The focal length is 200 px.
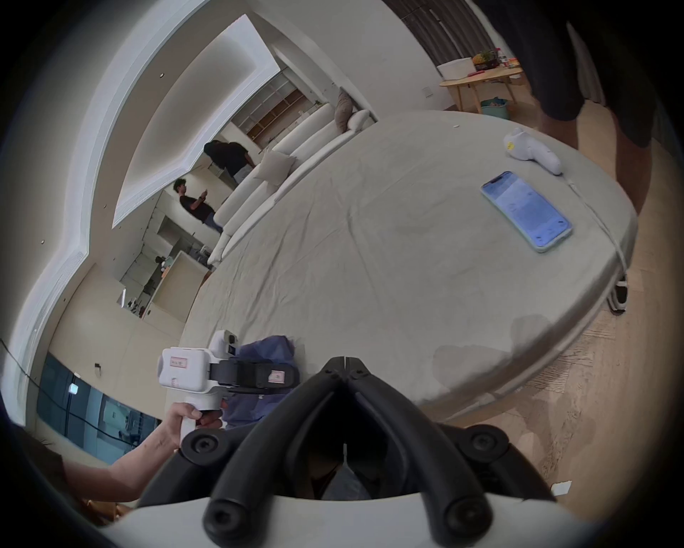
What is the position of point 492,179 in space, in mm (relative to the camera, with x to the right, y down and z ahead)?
(256, -160, 257)

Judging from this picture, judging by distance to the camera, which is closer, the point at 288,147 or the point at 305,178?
the point at 305,178

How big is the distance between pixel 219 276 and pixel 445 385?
125.2cm

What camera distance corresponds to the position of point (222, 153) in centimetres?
235.1

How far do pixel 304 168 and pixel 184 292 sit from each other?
383.0cm

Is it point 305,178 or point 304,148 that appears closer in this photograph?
point 305,178

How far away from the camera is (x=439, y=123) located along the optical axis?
46.2 cm

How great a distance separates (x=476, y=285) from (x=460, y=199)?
161 mm

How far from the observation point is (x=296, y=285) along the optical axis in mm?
450

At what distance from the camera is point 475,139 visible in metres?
0.328

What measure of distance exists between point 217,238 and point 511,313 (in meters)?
5.919

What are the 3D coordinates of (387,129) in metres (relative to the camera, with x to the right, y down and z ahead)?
(0.190, -0.601, 0.695)

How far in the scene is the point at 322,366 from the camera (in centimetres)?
29.3

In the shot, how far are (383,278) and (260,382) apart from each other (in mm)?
236

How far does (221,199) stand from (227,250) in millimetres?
4476

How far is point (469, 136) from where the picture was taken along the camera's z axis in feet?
1.134

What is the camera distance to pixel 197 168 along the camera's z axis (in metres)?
5.034

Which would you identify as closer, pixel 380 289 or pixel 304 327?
pixel 380 289

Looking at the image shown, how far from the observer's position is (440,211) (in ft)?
0.995

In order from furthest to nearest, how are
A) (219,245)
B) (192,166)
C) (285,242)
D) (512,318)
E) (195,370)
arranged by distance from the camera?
(192,166) → (219,245) → (285,242) → (195,370) → (512,318)

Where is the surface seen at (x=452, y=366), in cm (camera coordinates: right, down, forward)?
(11.9, 9.9, 18.4)

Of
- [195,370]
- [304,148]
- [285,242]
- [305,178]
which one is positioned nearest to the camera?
[195,370]

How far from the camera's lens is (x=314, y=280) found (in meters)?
0.420
